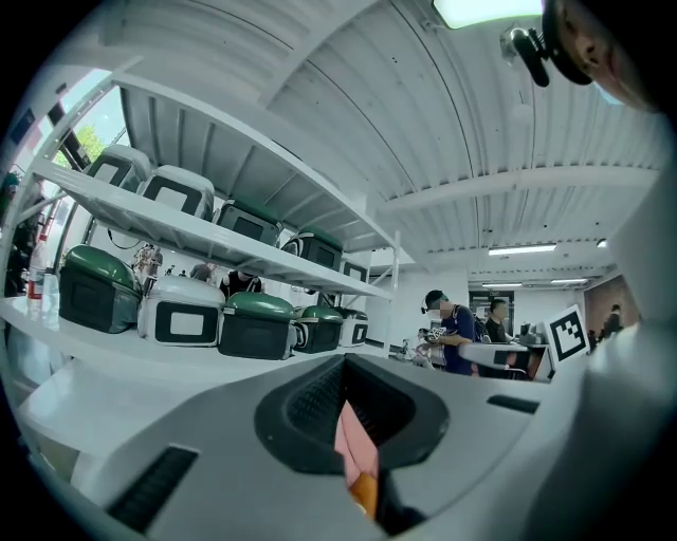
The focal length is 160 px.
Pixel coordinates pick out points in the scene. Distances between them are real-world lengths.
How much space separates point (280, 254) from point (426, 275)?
448.0cm

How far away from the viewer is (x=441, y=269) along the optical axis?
3951mm

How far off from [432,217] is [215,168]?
2.709 m

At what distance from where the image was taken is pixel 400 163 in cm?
149.9

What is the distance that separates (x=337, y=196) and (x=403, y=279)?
4.234 m

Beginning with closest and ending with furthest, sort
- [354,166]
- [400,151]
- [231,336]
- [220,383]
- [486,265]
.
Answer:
[220,383] < [231,336] < [400,151] < [354,166] < [486,265]

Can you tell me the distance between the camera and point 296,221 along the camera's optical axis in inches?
45.29

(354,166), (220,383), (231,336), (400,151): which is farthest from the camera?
(354,166)

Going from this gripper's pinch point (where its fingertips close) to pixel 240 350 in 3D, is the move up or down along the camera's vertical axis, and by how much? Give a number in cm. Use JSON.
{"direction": "down", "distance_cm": 24.2}

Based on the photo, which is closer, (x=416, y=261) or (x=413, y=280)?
(x=416, y=261)

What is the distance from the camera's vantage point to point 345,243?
1406mm

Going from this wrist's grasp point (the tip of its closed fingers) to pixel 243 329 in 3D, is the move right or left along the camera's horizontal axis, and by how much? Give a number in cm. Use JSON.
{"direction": "left", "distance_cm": 37.0}

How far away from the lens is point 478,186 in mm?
1295

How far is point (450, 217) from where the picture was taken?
2142 mm

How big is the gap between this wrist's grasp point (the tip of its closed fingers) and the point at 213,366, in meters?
0.526

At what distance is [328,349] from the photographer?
2.786ft

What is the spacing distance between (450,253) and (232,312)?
3892 mm

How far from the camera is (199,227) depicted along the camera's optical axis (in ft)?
1.178

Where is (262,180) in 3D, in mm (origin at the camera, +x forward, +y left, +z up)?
(736, 414, 495)

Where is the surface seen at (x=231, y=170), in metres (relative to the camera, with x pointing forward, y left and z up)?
(0.661, 0.575, 0.538)

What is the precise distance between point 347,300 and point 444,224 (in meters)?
2.177

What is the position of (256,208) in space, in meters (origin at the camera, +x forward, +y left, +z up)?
(0.641, 0.376, 0.287)

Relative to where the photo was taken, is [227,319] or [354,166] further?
[354,166]

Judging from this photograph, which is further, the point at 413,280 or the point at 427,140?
the point at 413,280

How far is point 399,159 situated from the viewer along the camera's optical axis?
145.1 centimetres

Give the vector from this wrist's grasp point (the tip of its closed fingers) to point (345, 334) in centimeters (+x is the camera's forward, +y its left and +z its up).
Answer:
(89.8, -2.6, -35.6)

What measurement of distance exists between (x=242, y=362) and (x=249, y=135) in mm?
836
